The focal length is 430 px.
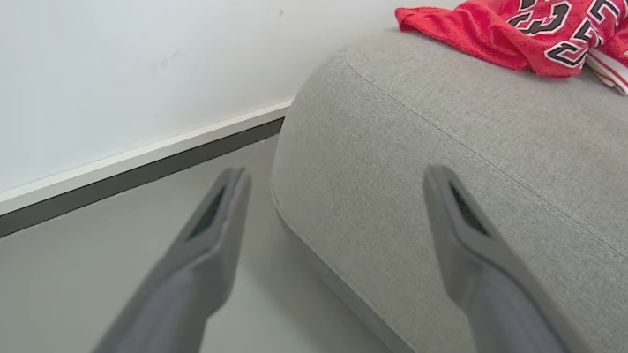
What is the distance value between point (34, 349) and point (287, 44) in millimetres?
550

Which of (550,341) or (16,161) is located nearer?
(550,341)

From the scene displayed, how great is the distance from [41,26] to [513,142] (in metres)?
0.49

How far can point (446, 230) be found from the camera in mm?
88

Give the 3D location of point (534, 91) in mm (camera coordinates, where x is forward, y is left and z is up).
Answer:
(413, -219, 85)

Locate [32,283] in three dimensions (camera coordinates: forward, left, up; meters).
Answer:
(0.543, 0.347, -0.132)

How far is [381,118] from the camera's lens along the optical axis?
41.5cm

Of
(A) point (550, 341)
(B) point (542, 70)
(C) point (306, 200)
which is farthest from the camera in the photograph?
(C) point (306, 200)

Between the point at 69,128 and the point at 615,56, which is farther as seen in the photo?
the point at 69,128

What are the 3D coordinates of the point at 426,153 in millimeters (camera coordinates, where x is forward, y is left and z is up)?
(390, -103, 22)

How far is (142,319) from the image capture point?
0.07 metres

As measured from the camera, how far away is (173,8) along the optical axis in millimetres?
541

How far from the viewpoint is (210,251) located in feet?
0.27

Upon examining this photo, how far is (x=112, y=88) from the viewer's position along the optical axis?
1.827 ft

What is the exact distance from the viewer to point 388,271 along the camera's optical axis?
45.0 centimetres

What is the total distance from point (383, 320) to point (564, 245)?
230mm

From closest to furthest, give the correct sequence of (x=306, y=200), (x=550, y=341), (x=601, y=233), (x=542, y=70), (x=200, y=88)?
(x=550, y=341) → (x=601, y=233) → (x=542, y=70) → (x=306, y=200) → (x=200, y=88)

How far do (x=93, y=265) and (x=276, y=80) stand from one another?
0.41 metres

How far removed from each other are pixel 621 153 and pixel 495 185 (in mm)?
122

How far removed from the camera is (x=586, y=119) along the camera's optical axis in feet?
1.29

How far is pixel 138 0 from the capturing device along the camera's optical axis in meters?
0.51

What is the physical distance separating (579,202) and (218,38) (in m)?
0.51

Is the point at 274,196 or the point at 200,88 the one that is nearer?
the point at 274,196
